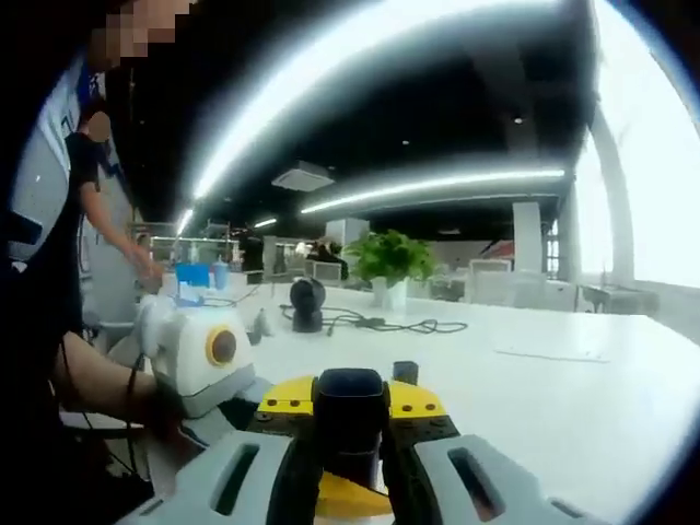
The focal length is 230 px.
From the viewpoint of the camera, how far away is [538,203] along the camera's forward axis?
350.3 cm

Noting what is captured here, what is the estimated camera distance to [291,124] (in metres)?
2.331

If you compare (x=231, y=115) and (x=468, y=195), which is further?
(x=468, y=195)

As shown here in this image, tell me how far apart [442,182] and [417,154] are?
0.690 metres

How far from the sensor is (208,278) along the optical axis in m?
1.216

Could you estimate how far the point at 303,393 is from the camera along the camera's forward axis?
87 mm

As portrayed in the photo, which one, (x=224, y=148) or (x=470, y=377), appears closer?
(x=470, y=377)

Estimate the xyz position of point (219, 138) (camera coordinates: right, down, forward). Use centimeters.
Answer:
(-191.2, -178.2, 234.1)

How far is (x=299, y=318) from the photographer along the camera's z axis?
581 mm

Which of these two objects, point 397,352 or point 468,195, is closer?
point 397,352

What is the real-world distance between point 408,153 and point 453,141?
2.265 ft

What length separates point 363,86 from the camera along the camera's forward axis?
1.753 m

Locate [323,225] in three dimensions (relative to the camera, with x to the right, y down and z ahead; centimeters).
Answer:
(-82.1, -97.0, 502.5)

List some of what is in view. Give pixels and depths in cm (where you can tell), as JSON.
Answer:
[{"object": "potted plant", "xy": [391, 263], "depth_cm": 86.1}, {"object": "standing person", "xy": [98, 208]}, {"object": "dark rounded cap", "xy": [350, 416], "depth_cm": 8.5}, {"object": "cord", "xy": [383, 325]}]

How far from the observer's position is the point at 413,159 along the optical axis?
122.29 inches

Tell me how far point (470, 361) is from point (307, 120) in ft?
9.330

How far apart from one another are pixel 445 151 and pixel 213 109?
3040 millimetres

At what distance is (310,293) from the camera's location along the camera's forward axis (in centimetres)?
57.3
